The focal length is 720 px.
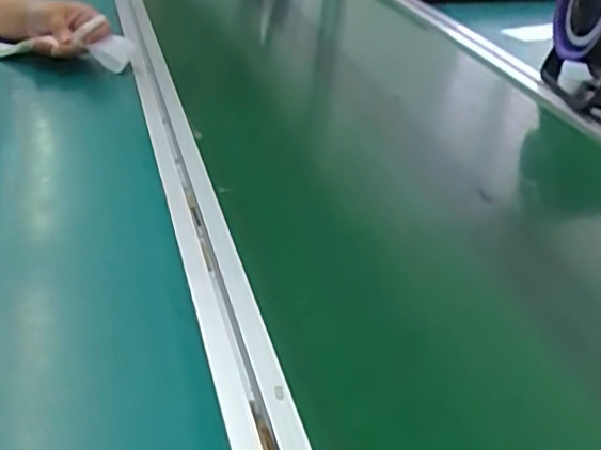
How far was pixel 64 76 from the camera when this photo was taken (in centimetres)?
81.9

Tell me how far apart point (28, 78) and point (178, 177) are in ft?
0.90

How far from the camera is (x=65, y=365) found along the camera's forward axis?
2.445ft

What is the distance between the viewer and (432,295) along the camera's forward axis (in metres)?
0.66

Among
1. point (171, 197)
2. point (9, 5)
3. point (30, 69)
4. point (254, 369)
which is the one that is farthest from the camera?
point (9, 5)

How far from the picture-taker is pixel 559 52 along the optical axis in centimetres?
88.1

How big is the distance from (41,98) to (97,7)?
15.8 cm

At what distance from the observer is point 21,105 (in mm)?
759

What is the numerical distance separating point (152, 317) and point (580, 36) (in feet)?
1.89

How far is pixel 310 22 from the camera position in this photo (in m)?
2.36

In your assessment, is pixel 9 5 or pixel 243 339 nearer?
pixel 243 339

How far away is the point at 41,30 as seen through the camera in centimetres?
82.3

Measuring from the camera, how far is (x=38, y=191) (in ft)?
1.92

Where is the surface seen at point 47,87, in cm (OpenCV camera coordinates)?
(-28.4, -15.4, 78.5)

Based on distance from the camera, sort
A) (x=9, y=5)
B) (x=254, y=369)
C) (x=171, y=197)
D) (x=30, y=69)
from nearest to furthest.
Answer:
(x=254, y=369)
(x=171, y=197)
(x=30, y=69)
(x=9, y=5)

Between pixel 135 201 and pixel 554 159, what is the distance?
19.97 inches

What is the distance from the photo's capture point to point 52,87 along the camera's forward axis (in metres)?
0.78

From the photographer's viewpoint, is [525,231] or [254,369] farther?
[525,231]

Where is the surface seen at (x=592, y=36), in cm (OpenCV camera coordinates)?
(31.8, -20.6, 79.8)

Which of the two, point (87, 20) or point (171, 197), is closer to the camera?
point (171, 197)

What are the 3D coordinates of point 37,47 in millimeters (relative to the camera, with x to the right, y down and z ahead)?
(-314, -212, 836)

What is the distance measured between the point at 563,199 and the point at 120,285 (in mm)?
542

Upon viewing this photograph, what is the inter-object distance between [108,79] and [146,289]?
0.27 metres
